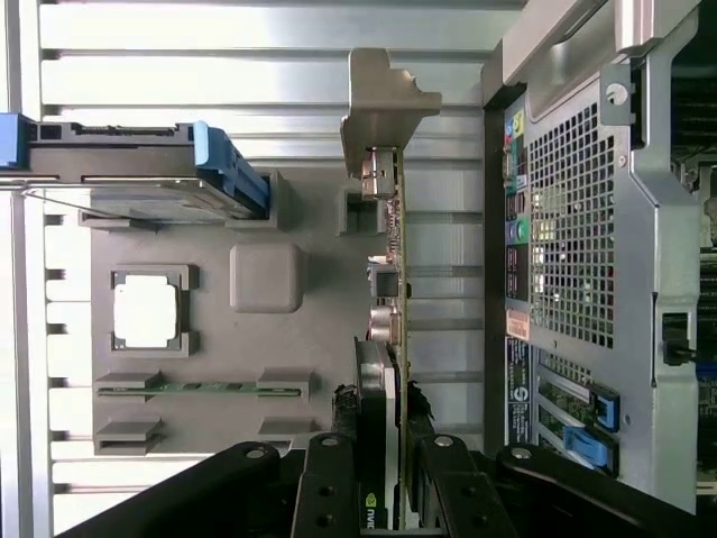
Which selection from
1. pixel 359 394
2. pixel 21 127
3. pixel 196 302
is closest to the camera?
pixel 359 394

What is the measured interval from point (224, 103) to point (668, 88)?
0.273 metres

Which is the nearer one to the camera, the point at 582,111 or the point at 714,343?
the point at 582,111

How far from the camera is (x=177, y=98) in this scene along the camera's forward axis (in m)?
0.326

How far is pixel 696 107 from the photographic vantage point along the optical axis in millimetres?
313

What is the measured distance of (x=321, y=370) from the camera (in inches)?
12.71

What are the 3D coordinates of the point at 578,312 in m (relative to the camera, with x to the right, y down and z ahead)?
(0.109, 0.022, 0.218)

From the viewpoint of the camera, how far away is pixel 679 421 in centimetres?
16.4

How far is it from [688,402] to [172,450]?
1.031ft

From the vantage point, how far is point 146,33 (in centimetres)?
32.5

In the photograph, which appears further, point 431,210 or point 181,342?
point 431,210

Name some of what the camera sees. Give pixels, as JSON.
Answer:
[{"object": "gpu", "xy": [389, 240]}]

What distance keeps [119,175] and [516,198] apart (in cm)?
23.5

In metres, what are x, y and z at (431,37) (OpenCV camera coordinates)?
(0.054, -0.171, 0.328)

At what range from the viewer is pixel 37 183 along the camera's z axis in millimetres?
173

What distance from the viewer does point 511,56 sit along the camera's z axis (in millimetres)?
266

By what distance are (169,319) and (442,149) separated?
9.06 inches

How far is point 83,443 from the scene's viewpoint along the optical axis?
325 millimetres
